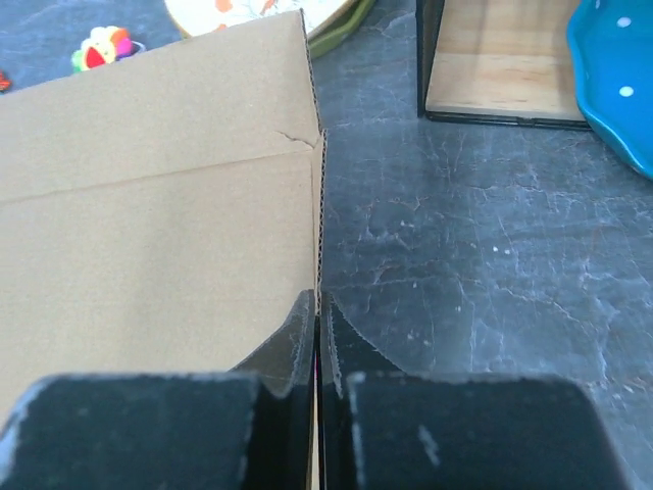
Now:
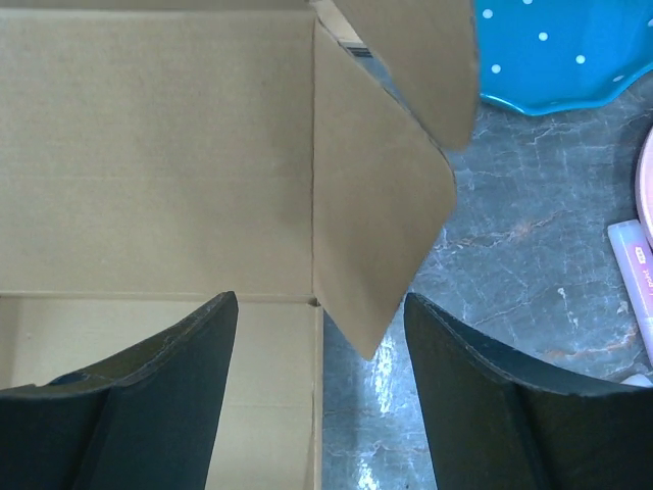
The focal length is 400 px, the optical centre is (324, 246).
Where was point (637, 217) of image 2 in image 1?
out of view
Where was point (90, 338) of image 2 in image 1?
hidden
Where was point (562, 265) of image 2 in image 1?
out of view
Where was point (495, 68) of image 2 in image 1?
out of view
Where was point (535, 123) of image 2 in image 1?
out of view
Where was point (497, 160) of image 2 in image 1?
out of view
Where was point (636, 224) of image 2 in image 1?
out of view
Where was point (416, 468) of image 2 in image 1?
out of view
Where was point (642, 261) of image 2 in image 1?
out of view
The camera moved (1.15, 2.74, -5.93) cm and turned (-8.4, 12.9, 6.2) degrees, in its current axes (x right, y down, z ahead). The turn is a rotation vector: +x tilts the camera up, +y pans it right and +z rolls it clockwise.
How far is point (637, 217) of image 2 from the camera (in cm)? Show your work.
Same point in image 1: out of view, so can't triangulate
Depth by eye ~ 31.2 cm
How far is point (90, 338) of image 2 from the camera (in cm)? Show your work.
Same point in image 1: hidden, so can't triangulate
Depth by eye ~ 31.7 cm
